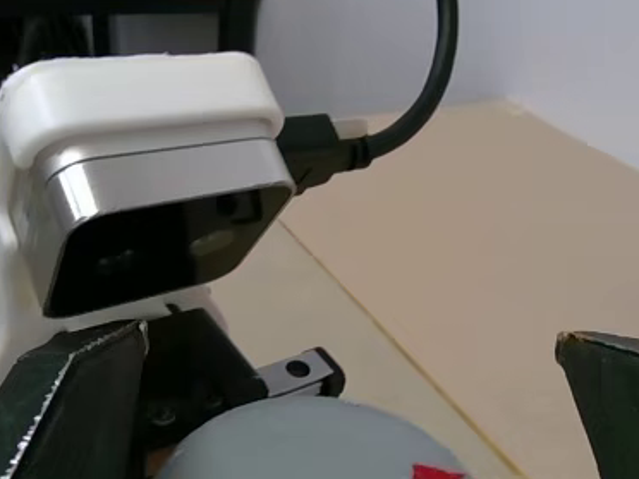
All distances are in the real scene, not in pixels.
distance between point x=627, y=383 and point x=38, y=376 = 70 millimeters
point x=316, y=385 depth from viewpoint = 171 millimeters
depth order point x=303, y=385 vs point x=109, y=169 - farther = Point x=303, y=385
distance from camera to point x=38, y=376 = 72 millimeters
range to point x=349, y=428 = 100 millimeters
true distance point x=109, y=169 to point x=349, y=428 = 53 millimeters
point x=627, y=383 z distance from camera = 84 millimeters
depth to point x=444, y=466 = 94 millimeters
